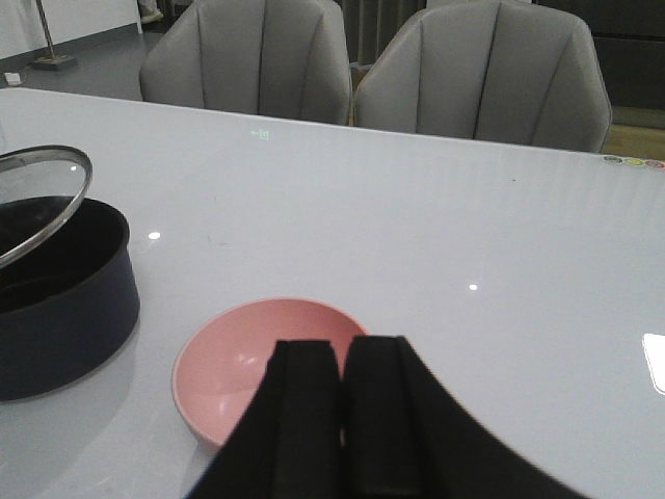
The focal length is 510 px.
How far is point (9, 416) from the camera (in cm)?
36.8
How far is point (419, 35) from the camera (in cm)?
100.6
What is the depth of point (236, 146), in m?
0.791
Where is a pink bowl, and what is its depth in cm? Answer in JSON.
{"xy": [220, 364], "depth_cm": 37.2}
